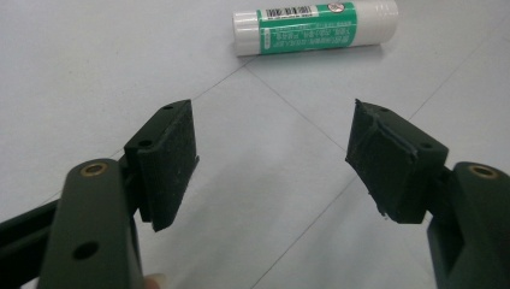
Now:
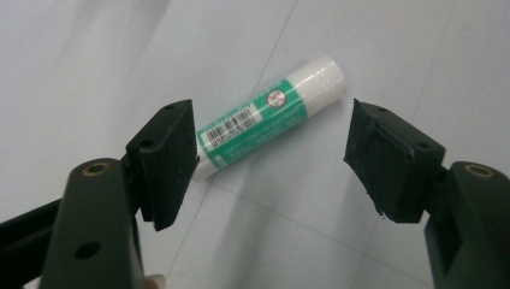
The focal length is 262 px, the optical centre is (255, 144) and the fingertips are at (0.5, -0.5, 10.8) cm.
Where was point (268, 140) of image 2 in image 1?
[312, 44]
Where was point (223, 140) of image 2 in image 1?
[278, 17]
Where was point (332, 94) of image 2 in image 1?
[381, 30]
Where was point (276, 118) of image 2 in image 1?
[329, 20]
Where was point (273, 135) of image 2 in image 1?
[319, 40]
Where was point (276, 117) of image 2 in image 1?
[329, 19]
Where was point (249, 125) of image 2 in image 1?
[305, 16]
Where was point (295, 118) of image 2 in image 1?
[344, 32]
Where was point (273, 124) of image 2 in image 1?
[325, 25]
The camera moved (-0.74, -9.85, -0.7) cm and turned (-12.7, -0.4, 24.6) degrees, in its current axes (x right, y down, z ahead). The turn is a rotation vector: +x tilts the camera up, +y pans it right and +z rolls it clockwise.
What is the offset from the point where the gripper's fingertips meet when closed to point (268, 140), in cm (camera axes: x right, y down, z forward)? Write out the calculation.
Match in image 1: (312, 44)
Lens distortion: small
Corrected for the turn = (312, 44) rotated by (12.7, 0.4, -24.6) degrees = (255, -46)
Shift in y = -46 - 140 = -186 px
Pixels from centre = -46 - 144 = -190 px
Depth = (focal length * move down - pixels from centre * move ahead) / shift = (262 * (-9.85) - (-190) * (-0.7)) / (-186) = (-2580.7 - 133) / (-186) = -2713.7 / (-186) = 14.6 cm
Right of the camera = (x - centre x) * depth / focal length = (268 - 255) * 14.6 / 262 = 0.7 cm
Down from the camera = (y - centre y) * depth / focal length = (140 - 144) * 14.6 / 262 = -0.2 cm
From the fingertips = (right, down, depth) - fingertips = (0.7, -0.2, 14.6) - (0.5, -0.5, 10.8) = (0.2, 0.3, 3.8) cm
Between the fingers? no
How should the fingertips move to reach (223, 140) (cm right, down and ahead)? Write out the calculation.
Match in image 1: (278, 17)
Lens distortion: small
Corrected for the turn = (278, 17) rotated by (12.7, 0.4, -24.6) degrees = (207, -61)
Shift in y = -61 - 140 = -201 px
Pixels from centre = -61 - 144 = -205 px
Depth = (focal length * move down - pixels from centre * move ahead) / shift = (262 * (-9.85) - (-205) * (-0.7)) / (-201) = (-2580.7 - 143.5) / (-201) = -2724.2 / (-201) = 13.6 cm
Right of the camera = (x - centre x) * depth / focal length = (223 - 255) * 13.6 / 262 = -1.7 cm
Down from the camera = (y - centre y) * depth / focal length = (140 - 144) * 13.6 / 262 = -0.2 cm
From the fingertips = (right, down, depth) - fingertips = (-1.7, -0.2, 13.6) - (0.5, -0.5, 10.8) = (-2.2, 0.3, 2.8) cm
Between the fingers? no
